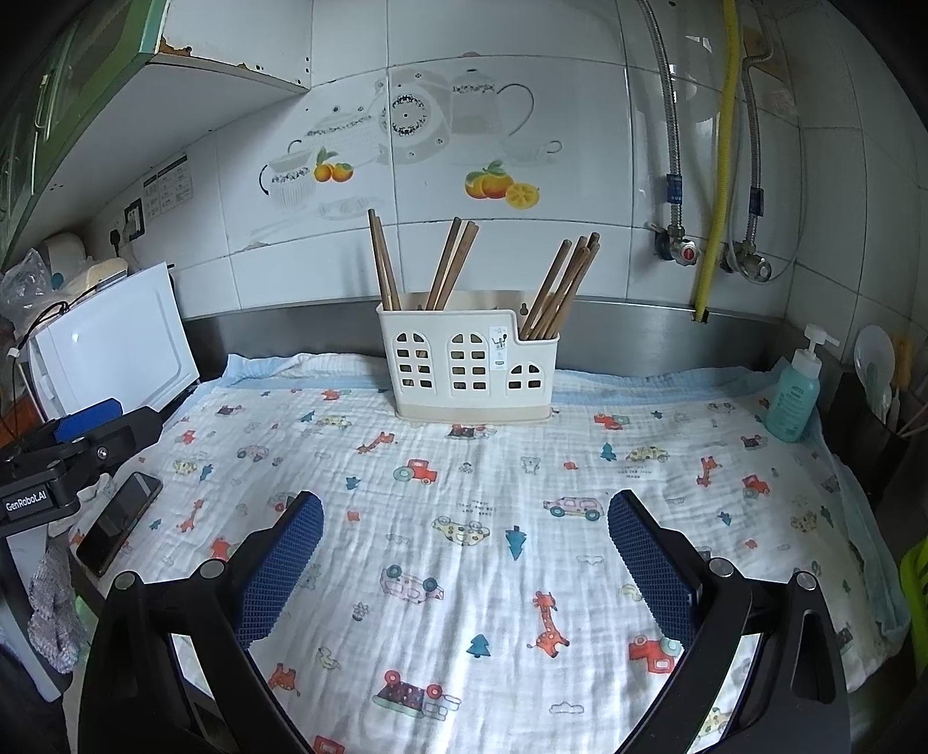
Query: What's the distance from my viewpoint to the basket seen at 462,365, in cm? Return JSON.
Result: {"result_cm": 38.3}
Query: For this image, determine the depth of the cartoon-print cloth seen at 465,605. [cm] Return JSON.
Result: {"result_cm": 23.0}
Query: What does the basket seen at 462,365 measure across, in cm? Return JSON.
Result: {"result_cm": 18.6}
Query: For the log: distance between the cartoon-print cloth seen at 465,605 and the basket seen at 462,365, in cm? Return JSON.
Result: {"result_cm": 24.1}
